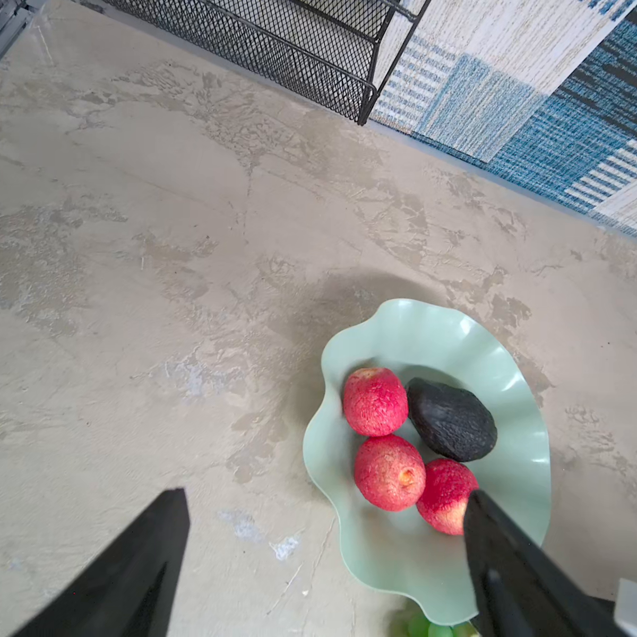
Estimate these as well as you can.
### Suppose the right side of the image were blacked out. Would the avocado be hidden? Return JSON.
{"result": "yes"}

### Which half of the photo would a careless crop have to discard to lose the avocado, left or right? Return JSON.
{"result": "right"}

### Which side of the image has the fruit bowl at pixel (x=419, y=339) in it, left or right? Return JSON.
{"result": "right"}

